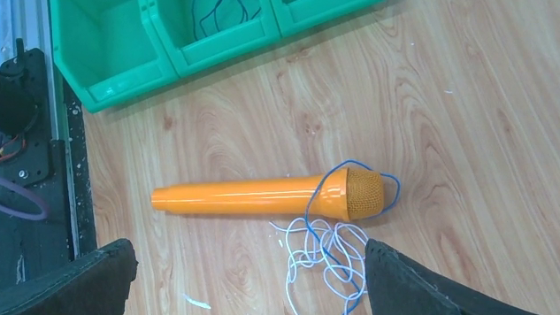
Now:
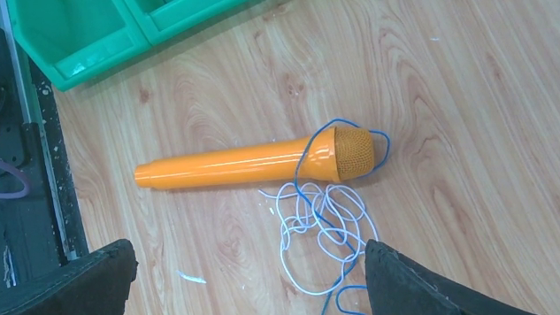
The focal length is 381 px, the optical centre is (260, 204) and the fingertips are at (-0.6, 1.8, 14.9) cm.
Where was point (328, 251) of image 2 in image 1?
[333, 287]
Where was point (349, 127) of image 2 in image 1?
[361, 169]
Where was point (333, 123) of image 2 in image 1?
[346, 164]
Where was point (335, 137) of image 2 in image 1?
[347, 177]
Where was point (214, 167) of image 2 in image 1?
[228, 196]
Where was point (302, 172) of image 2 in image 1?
[313, 208]
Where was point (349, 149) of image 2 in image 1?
[359, 190]
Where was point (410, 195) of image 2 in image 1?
[417, 239]
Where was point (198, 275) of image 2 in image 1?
[204, 300]
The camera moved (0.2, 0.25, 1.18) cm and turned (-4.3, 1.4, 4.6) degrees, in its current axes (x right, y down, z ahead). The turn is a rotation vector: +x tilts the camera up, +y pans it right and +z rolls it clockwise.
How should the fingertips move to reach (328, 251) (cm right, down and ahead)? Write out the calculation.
Match in image 1: (333, 287)
Lens distortion: small
Corrected for the turn = (333, 287) rotated by (4.3, -1.4, -4.6) degrees = (328, 252)
Shift in y = 252 − 251 = 1 px, too small to triangulate
Depth by eye ≈ 35.1 cm
Right of the camera = (x − centre x) × depth / focal length = (328 − 260) × 35.1 / 381 = 6.3 cm
Down from the camera = (y − centre y) × depth / focal length = (251 − 204) × 35.1 / 381 = 4.3 cm
From the fingertips = (right, down, depth) − fingertips = (6.3, 4.3, 35.1) − (-0.6, 1.8, 14.9) = (6.9, 2.5, 20.2) cm
Would closing now pinch that exact spot? no
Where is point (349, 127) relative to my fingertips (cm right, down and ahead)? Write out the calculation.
Match in image 1: (361, 169)
Lens distortion: small
Corrected for the turn = (361, 169) rotated by (4.3, -1.4, -4.6) degrees = (348, 133)
Shift in y = 133 − 127 = 6 px, too small to triangulate
Depth by eye ≈ 32.4 cm
Right of the camera = (x − centre x) × depth / focal length = (349 − 260) × 32.4 / 381 = 7.6 cm
Down from the camera = (y − centre y) × depth / focal length = (127 − 204) × 32.4 / 381 = -6.5 cm
From the fingertips = (right, down, depth) − fingertips = (7.6, -6.5, 32.4) − (-0.6, 1.8, 14.9) = (8.2, -8.3, 17.5) cm
Would closing now pinch that exact spot? no
